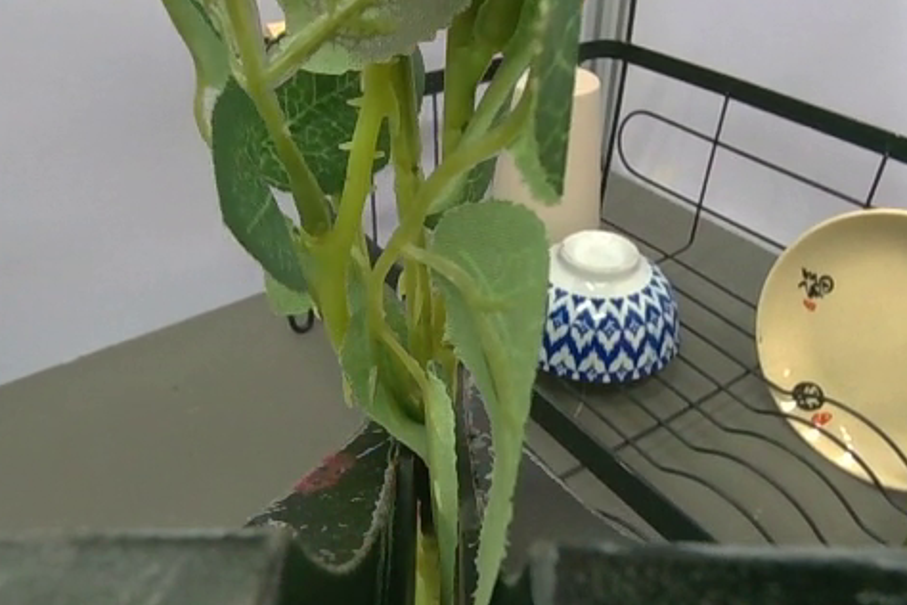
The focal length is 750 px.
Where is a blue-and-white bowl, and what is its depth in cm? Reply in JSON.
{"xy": [611, 309], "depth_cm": 43.9}
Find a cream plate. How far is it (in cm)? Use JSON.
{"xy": [902, 328], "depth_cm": 39.9}
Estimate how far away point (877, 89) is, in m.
0.540
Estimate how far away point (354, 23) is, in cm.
8.2
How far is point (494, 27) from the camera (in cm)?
8.6
